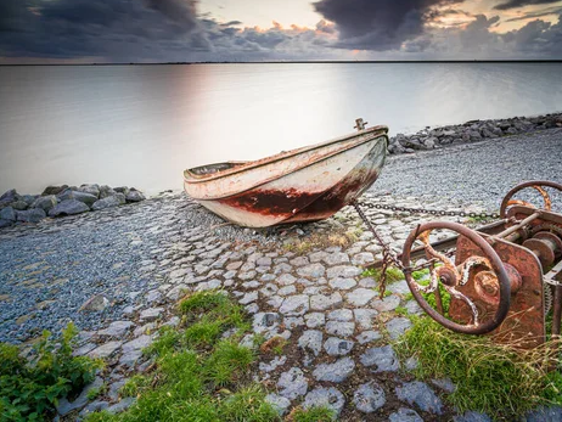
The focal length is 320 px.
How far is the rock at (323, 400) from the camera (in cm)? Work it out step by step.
Edges: (306, 394), (344, 403)
Actual size ≈ 34.9 cm
Size in pixels = sqrt((344 - 306)^2 + (403 - 394)^2) = 39 px
Distance = focal length * actual size / size in pixels = 320 * 34.9 / 39 = 286.4 cm
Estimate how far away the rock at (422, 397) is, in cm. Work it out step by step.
Edges: (395, 388), (441, 410)
Actual size ≈ 44.2 cm
Size in pixels = sqrt((441 - 395)^2 + (410 - 388)^2) = 51 px
Distance = focal length * actual size / size in pixels = 320 * 44.2 / 51 = 277.3 cm
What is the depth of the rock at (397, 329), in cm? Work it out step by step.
Edges: (386, 332), (409, 320)
Actual size ≈ 29.2 cm
Size in pixels = sqrt((409 - 386)^2 + (332 - 320)^2) = 26 px
Distance = focal length * actual size / size in pixels = 320 * 29.2 / 26 = 359.4 cm
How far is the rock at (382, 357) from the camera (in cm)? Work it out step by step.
Edges: (360, 360), (398, 360)
Actual size ≈ 38.3 cm
Size in pixels = 398 - 360 = 38 px
Distance = focal length * actual size / size in pixels = 320 * 38.3 / 38 = 322.5 cm
